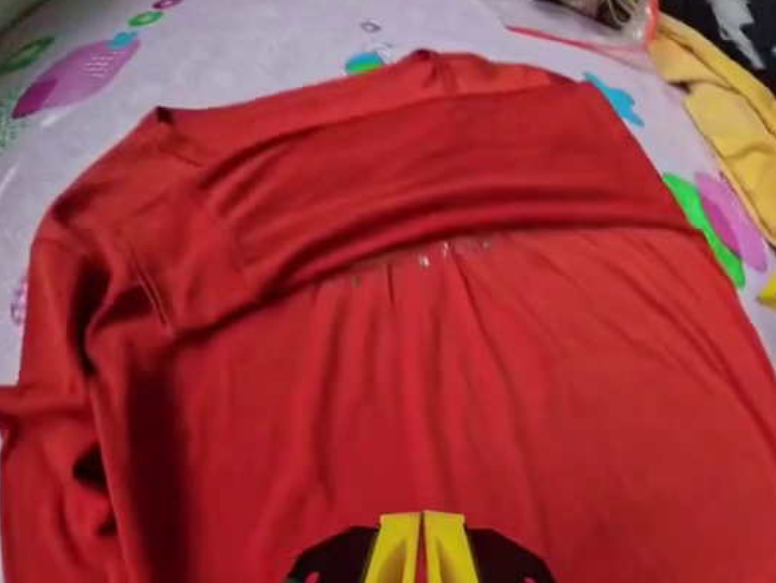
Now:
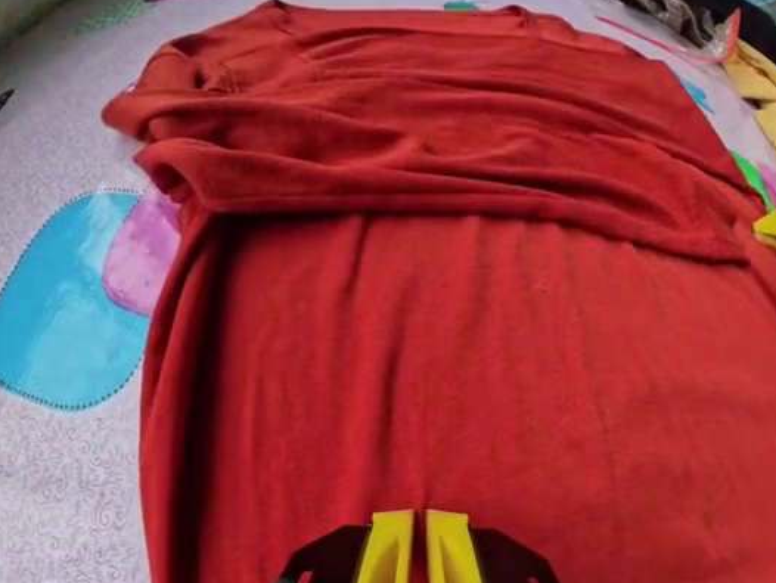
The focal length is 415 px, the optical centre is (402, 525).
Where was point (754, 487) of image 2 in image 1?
[698, 563]
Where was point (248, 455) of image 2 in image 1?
out of view
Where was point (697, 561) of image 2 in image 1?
out of view
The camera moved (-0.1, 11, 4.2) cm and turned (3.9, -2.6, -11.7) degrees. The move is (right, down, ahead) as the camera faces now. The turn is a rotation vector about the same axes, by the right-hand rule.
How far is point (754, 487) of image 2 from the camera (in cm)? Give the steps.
Same point in image 1: (698, 563)
Lens distortion: too large to triangulate
Depth by eye ~ 19.7 cm
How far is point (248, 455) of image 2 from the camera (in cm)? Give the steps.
Same point in image 1: out of view, so can't triangulate
Depth by eye ~ 15.8 cm
